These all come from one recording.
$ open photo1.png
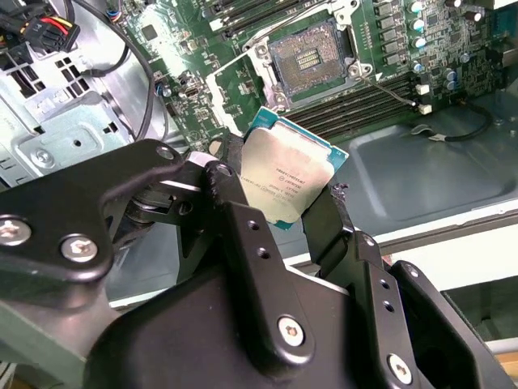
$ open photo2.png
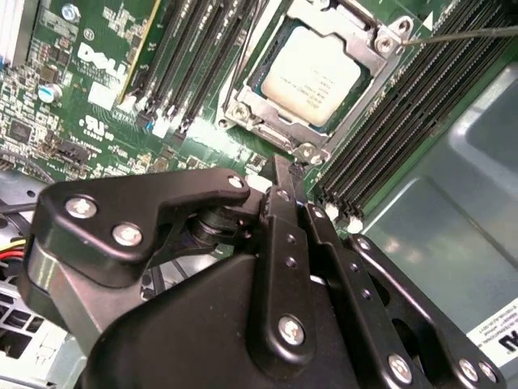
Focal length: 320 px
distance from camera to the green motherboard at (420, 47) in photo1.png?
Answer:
27.5 centimeters
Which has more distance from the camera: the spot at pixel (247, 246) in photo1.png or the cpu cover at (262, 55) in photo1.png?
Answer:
the cpu cover at (262, 55) in photo1.png
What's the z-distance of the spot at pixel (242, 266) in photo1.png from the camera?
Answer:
7.3 centimeters
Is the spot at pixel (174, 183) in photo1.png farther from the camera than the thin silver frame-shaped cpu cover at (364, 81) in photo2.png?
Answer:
no
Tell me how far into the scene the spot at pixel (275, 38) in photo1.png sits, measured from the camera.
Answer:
27.3 centimeters
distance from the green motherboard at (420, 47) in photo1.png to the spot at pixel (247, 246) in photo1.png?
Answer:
28.1 centimeters
